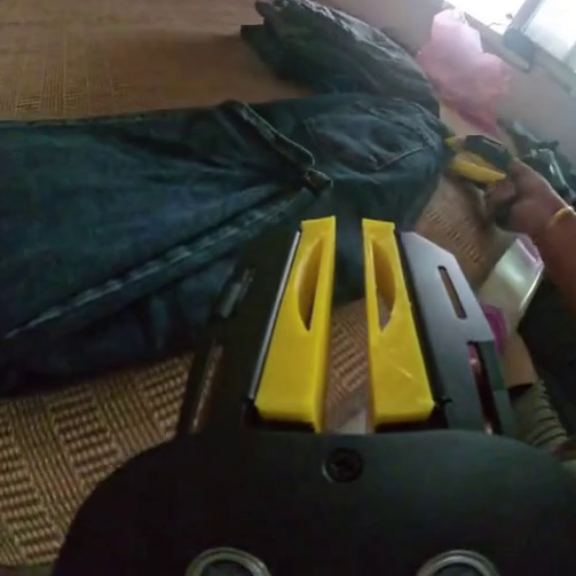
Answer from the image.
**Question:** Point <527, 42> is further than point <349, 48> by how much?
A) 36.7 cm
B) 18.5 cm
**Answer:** A

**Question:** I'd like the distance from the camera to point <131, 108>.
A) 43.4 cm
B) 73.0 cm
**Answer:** A

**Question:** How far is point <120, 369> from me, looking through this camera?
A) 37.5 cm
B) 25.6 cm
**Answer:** B

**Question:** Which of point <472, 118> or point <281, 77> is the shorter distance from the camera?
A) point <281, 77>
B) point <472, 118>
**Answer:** A

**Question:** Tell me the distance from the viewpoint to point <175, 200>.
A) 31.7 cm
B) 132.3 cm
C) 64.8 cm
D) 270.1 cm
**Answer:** A

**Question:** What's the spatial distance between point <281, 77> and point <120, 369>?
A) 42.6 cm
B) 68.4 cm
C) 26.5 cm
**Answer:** B

